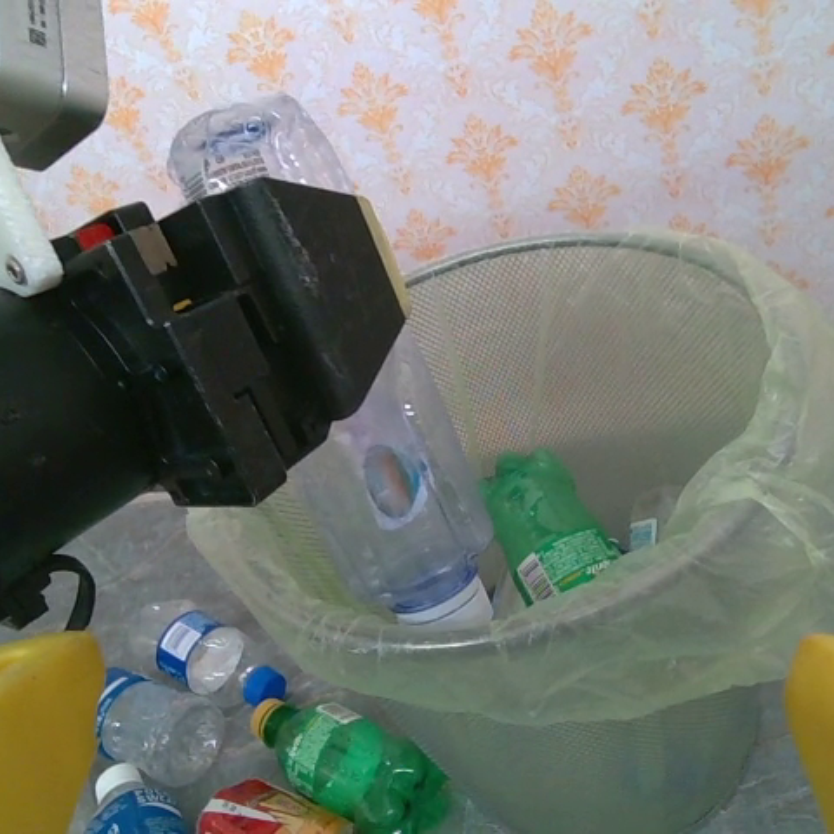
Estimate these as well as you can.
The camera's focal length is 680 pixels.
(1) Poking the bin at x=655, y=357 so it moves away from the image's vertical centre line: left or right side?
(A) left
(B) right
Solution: (A)
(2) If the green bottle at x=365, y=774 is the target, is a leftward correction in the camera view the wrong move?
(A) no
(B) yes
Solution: (A)
